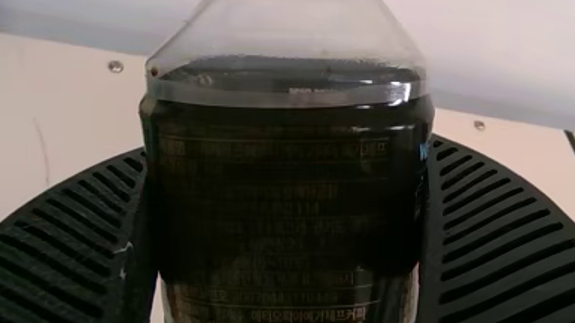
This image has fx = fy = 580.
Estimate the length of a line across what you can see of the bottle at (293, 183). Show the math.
Physical span ~ 5.3 cm
Edges: (148, 183), (423, 183)
Apparent span = 423 - 148 = 275 px
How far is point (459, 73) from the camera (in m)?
0.783
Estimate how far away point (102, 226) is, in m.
0.101
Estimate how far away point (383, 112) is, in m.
0.101
